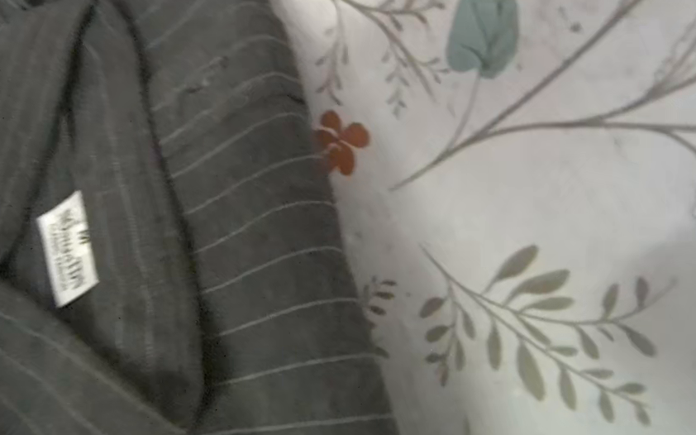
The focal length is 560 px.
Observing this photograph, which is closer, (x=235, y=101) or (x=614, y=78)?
(x=614, y=78)

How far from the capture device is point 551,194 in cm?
13.5

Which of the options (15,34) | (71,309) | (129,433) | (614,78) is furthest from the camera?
(15,34)

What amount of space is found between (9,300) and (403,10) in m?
0.157

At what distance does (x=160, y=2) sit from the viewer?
0.179 metres

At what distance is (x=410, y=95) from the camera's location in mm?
149

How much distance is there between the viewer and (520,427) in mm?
140

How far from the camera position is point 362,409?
0.438ft

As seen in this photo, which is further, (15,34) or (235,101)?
(15,34)

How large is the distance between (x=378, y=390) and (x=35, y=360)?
0.110 metres

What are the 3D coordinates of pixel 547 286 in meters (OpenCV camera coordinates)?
(0.044, 0.014, 0.136)

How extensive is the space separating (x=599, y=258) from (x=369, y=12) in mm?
81

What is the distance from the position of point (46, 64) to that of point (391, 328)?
0.148m

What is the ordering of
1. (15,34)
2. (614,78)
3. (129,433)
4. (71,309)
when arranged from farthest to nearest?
(15,34) > (71,309) > (129,433) > (614,78)

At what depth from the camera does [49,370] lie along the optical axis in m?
0.163

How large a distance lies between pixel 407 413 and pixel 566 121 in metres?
0.078

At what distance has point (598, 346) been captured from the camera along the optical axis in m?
0.132

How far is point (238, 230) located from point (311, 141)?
0.031 meters

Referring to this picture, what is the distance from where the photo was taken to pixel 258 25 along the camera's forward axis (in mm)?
161

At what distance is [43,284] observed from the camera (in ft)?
0.602

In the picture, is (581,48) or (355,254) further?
(355,254)

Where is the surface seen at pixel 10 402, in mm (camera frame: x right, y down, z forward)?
(-110, 56, 169)

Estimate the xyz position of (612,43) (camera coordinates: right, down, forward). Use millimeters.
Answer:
(56, -36, 128)
